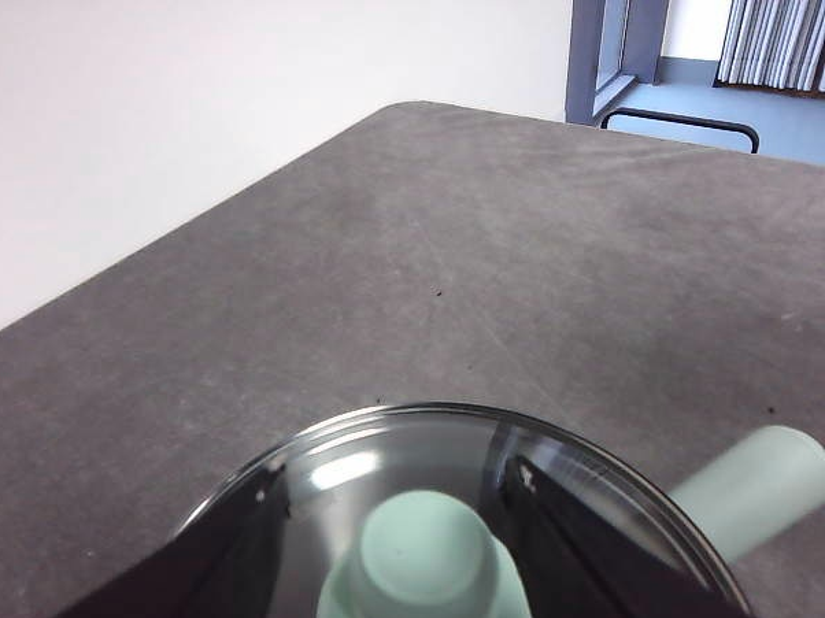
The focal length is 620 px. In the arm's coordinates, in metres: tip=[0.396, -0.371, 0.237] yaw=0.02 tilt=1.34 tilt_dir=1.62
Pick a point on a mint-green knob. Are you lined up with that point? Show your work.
Mint-green knob: at (424, 583)
Spot straight below the gripper: (411, 532)
Offset right in the image: about 0.003 m
Offset up in the image: about -0.011 m
Image right, in the arm's axes = (cos(yaw), sin(yaw)) = (cos(0.02), sin(0.02)) = (1.000, 0.020)
Image up, in the arm's axes = (-sin(yaw), cos(yaw)) = (-0.020, 1.000)
Move = offset right * image right + offset up * image up = 0.003 * (1.000, 0.020) + (-0.011) * (-0.020, 1.000) = (0.003, -0.011) m
New position = tip + move = (0.396, -0.371) + (0.003, -0.011) = (0.399, -0.382) m
Distance to move = sqrt(0.003^2 + (-0.011)^2) = 0.011 m
Lined up (within 0.02 m)? 0.011 < 0.02, so yes
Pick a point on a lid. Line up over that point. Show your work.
Lid: at (311, 489)
Spot straight below the gripper: (411, 532)
Offset right in the image: about -0.038 m
Offset up in the image: about 0.060 m
Image right, in the arm's axes = (cos(yaw), sin(yaw)) = (cos(0.02), sin(0.02)) = (1.000, 0.020)
Image up, in the arm's axes = (-sin(yaw), cos(yaw)) = (-0.020, 1.000)
Move = offset right * image right + offset up * image up = -0.038 * (1.000, 0.020) + 0.060 * (-0.020, 1.000) = (-0.039, 0.059) m
New position = tip + move = (0.396, -0.371) + (-0.039, 0.059) = (0.357, -0.312) m
Distance to move = sqrt((-0.039)^2 + 0.059^2) = 0.071 m
Lined up already (within 0.02 m)? 0.071 >= 0.02, so no
